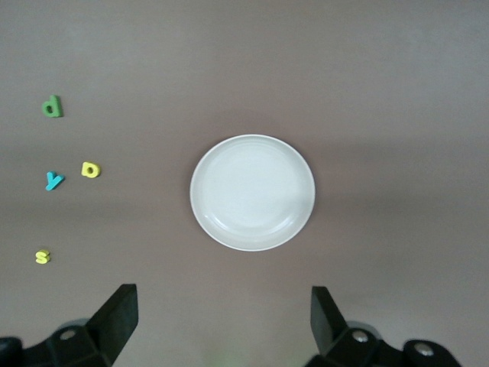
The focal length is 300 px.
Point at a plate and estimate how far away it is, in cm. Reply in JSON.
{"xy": [254, 191], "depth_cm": 49.1}
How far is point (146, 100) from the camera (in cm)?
45.2
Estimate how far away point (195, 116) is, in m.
0.459
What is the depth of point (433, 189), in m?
0.493
